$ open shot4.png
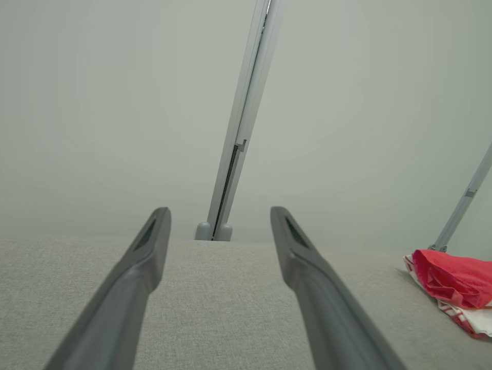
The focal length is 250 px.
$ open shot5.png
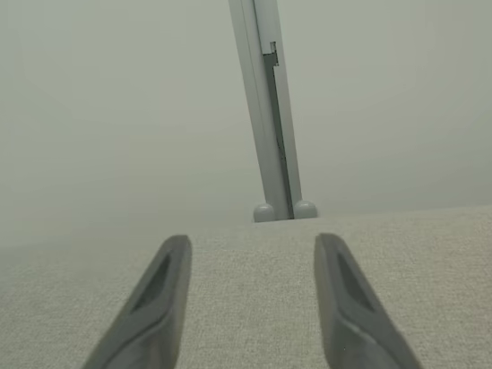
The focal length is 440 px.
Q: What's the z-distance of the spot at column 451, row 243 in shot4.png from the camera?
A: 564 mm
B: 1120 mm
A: B
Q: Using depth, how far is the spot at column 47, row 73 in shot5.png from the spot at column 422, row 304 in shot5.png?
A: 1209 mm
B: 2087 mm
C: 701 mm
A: C
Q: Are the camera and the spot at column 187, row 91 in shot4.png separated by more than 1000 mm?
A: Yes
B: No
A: B
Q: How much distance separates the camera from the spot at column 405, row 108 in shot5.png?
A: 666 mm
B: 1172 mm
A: A
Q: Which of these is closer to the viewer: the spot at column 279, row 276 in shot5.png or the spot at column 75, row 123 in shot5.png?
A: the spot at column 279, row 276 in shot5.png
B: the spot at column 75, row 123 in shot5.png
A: A
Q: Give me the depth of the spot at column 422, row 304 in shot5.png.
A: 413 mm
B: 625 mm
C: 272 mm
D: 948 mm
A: C
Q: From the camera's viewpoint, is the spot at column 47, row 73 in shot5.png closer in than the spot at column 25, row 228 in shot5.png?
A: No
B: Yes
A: B
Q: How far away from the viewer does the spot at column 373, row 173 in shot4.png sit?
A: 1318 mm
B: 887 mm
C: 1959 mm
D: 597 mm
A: B
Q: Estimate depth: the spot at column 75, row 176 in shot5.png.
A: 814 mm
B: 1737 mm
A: A
